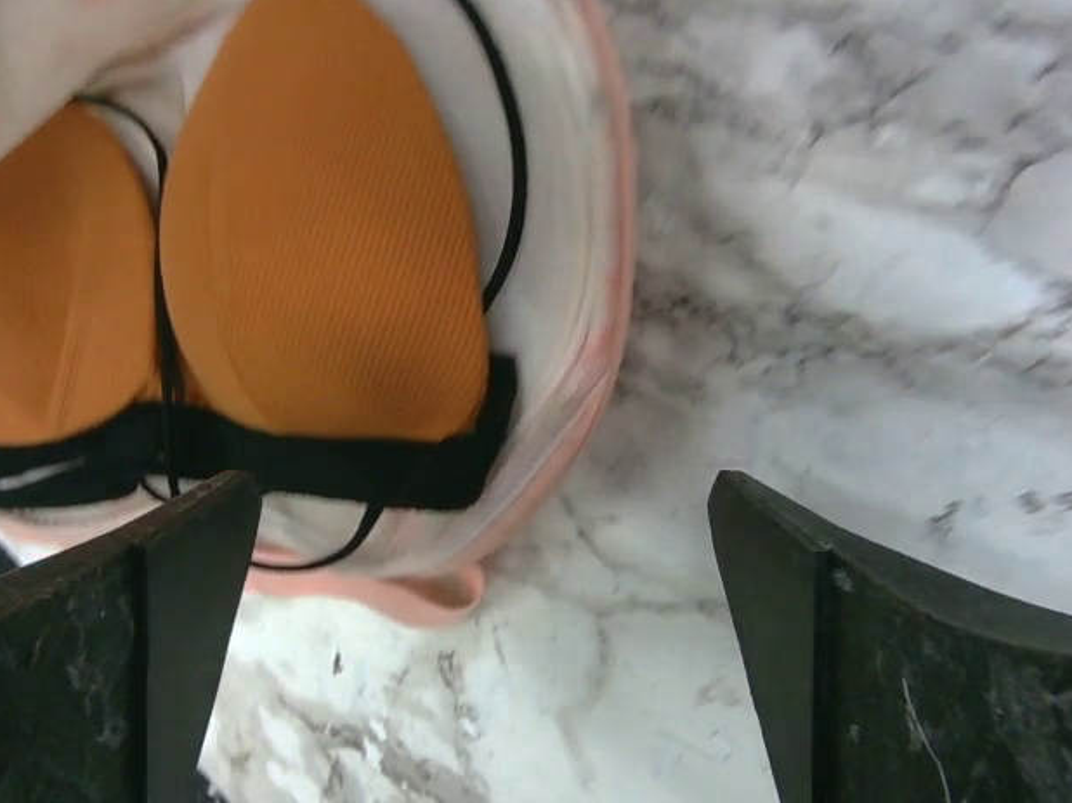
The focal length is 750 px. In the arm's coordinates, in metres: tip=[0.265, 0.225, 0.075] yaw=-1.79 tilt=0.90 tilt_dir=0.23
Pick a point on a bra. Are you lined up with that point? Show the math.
Bra: pixel (209, 300)
Where the gripper would land, going straight down: (574, 449)
Error right in the picture ≈ -0.099 m
Error up in the picture ≈ 0.038 m
Picture right, in the arm's axes = (cos(yaw), sin(yaw)) = (cos(-1.79), sin(-1.79)) = (-0.217, -0.976)
Picture up, in the arm's axes = (-sin(yaw), cos(yaw)) = (0.976, -0.217)
Move = error right × picture right + error up × picture up = -0.099 × (-0.217, -0.976) + 0.038 × (0.976, -0.217) = (0.059, 0.088) m
Target = tip + move = (0.265, 0.225) + (0.059, 0.088) = (0.324, 0.313) m
Distance to move = √(0.059² + 0.088²) = 0.106 m
Lined up (within 0.02 m)? 0.106 ≥ 0.02, so no
